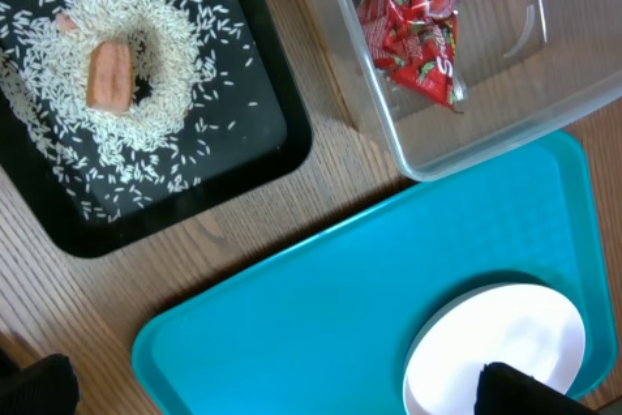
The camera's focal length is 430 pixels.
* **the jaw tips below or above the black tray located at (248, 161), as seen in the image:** below
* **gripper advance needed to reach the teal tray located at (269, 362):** 22 cm
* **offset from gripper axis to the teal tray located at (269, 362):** left by 1 cm, then down by 20 cm
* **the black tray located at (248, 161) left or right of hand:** left
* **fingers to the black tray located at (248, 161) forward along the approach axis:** 23 cm
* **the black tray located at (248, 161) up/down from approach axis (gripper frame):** down by 2 cm
